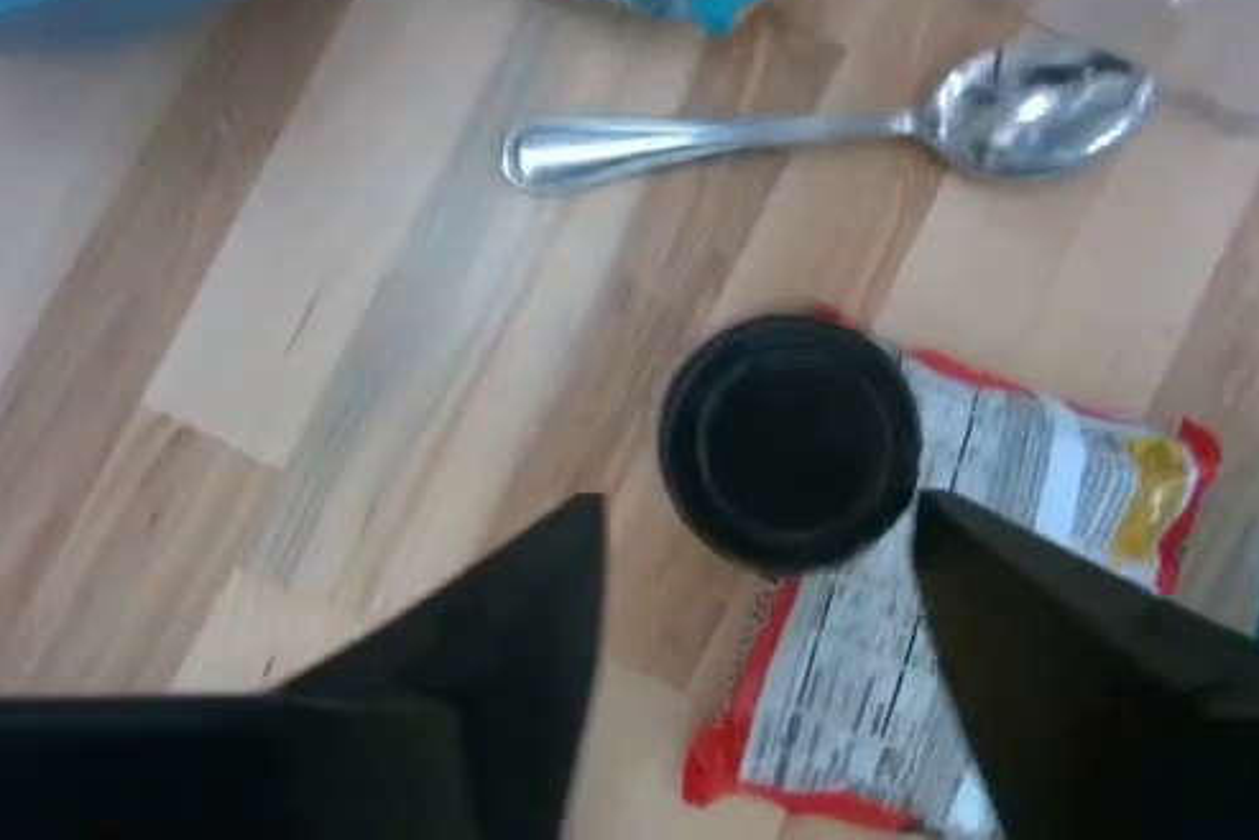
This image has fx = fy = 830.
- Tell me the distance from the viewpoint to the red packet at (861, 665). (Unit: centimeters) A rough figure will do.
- 21 centimeters.
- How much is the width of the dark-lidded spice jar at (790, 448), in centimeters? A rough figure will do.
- 5 centimeters.
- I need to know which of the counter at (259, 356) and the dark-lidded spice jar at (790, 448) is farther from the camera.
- The counter.
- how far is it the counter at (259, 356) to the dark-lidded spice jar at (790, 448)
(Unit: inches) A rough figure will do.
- 7 inches.
